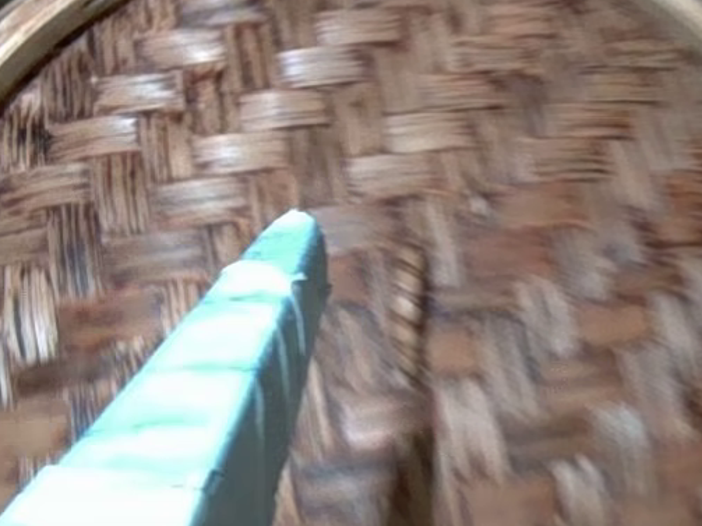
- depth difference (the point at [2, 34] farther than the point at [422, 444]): 0.039 m
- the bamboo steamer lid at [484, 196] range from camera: 0.256 m
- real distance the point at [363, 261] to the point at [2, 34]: 0.117 m
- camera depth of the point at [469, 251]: 0.251 m
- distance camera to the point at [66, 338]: 0.250 m
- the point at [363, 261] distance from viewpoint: 0.250 m
